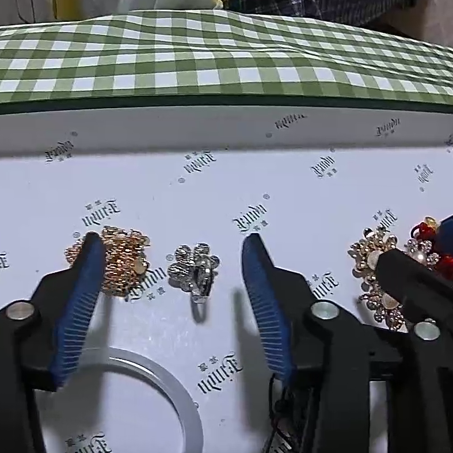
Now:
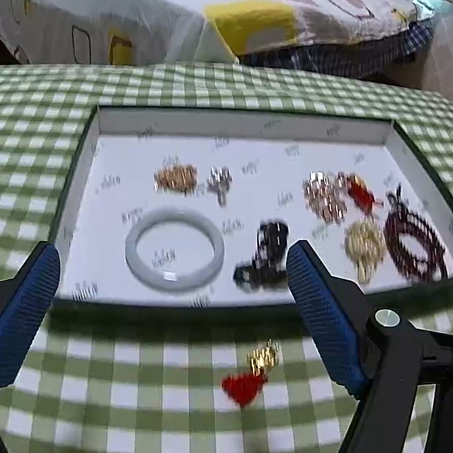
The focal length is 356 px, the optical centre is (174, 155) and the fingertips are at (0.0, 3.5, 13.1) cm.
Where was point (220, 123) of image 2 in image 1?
[195, 125]
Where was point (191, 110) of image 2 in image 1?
[144, 103]
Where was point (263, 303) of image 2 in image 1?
out of view
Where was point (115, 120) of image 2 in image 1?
[8, 130]
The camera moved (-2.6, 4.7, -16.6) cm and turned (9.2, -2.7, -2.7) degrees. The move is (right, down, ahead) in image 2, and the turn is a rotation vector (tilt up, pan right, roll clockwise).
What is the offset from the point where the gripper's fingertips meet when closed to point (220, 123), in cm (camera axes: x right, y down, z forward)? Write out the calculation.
Match in image 1: (195, 125)
Lens distortion: small
Corrected for the turn = (195, 125) rotated by (-9.2, 2.7, 2.7) degrees = (212, 184)
Disparity in y = 184 - 123 = 61 px
Pixels from centre = 184 - 155 = 29 px
Depth = (focal length × move down - pixels from centre × move ahead) / disparity = (356 × 4.7 - 29 × (-16.6)) / 61 = (1673.2 - (-481.4)) / 61 = 2154.6 / 61 = 35.3 cm
Right of the camera = (x - centre x) × depth / focal length = (220 - 174) × 35.3 / 356 = 4.6 cm
Down from the camera = (y - centre y) × depth / focal length = (123 - 155) × 35.3 / 356 = -3.2 cm
From the fingertips = (right, down, depth) - fingertips = (4.6, -3.2, 35.3) - (0.0, 3.5, 13.1) = (4.6, -6.7, 22.2) cm
Is that point where the fingertips would close? no
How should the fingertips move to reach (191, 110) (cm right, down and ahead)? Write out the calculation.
Match in image 1: (144, 103)
Lens distortion: small
Corrected for the turn = (144, 103) rotated by (-9.2, 2.7, 2.7) degrees = (162, 160)
Disparity in y = 160 - 110 = 50 px
Pixels from centre = 160 - 155 = 5 px
Depth = (focal length × move down - pixels from centre × move ahead) / disparity = (356 × 4.7 - 5 × (-16.6)) / 50 = (1673.2 - (-83)) / 50 = 1756.2 / 50 = 35.1 cm
Right of the camera = (x - centre x) × depth / focal length = (191 - 174) × 35.1 / 356 = 1.7 cm
Down from the camera = (y - centre y) × depth / focal length = (110 - 155) × 35.1 / 356 = -4.4 cm
From the fingertips = (right, down, depth) - fingertips = (1.7, -4.4, 35.1) - (0.0, 3.5, 13.1) = (1.7, -7.9, 22.0) cm
Is that point where the fingertips would close? no
